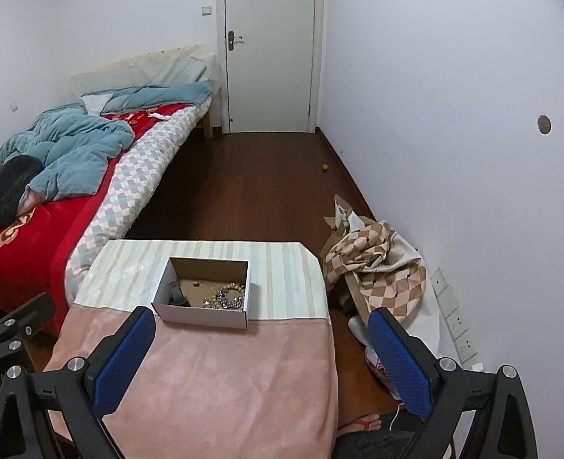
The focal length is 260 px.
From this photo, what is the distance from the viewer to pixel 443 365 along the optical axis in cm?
6.7

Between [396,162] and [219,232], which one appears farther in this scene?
[219,232]

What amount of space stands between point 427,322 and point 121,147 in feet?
4.61

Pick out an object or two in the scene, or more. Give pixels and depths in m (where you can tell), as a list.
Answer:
- small table (220,402): 0.358 m
- wooden bead bracelet (231,287)
- open white cardboard box (200,314): 0.435 m

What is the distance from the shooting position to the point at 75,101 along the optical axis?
4.800 feet

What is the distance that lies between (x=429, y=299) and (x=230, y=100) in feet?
7.50

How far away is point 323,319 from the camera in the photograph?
1.646 ft

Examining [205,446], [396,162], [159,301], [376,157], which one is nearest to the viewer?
[205,446]

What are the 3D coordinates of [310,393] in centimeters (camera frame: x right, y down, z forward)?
(5.5, 28.5, 38.3)

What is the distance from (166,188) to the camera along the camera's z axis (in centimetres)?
162.3

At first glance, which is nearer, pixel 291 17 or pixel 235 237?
pixel 235 237

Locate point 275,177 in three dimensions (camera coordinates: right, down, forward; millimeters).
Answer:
(-44, -363, 1787)

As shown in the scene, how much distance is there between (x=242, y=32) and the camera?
176.0cm

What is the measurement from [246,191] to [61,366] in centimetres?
143.3

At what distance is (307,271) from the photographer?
0.58 metres

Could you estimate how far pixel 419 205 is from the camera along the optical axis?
93.7 cm

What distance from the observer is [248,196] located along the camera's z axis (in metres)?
1.59

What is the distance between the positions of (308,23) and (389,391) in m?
2.61
